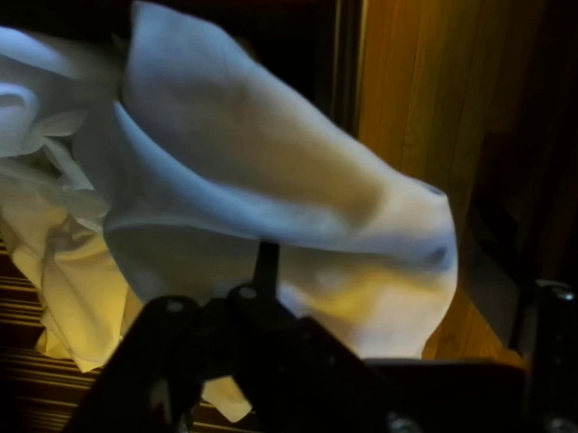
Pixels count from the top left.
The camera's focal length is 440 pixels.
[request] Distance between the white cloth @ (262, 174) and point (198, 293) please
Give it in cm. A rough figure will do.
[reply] Approx. 5cm
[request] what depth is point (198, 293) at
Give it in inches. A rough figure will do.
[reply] Approx. 7in
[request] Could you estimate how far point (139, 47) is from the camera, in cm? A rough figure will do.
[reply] Approx. 14cm
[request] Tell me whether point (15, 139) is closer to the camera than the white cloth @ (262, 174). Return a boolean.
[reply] False
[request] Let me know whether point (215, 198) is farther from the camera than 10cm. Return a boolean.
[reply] True
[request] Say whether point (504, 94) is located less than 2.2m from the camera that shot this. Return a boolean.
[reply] True
